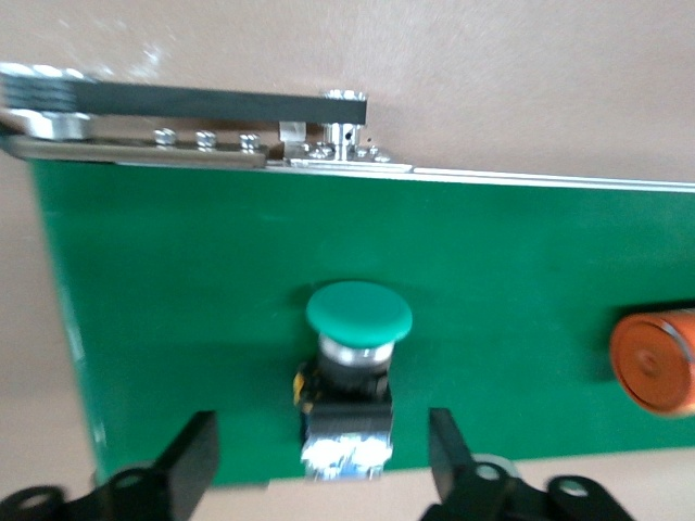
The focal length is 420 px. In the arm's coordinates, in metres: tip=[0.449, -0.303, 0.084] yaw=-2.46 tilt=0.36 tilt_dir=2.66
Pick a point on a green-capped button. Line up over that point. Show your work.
Green-capped button: at (353, 375)
Going straight down, the gripper lands at: (324, 424)
Gap right in the image ≈ 0.012 m
Gap up in the image ≈ 0.018 m
Image right, in the arm's axes = (cos(yaw), sin(yaw)) = (cos(-2.46), sin(-2.46)) = (-0.777, -0.630)
Image up, in the arm's axes = (-sin(yaw), cos(yaw)) = (0.630, -0.777)
Move = gap right × image right + gap up × image up = 0.012 × (-0.777, -0.630) + 0.018 × (0.630, -0.777) = (0.002, -0.022) m
Goal = tip + move = (0.449, -0.303) + (0.002, -0.022) = (0.451, -0.325) m
Distance to move = √(0.002² + (-0.022)²) = 0.022 m
Lined up already (within 0.02 m)? 0.022 ≥ 0.02, so no
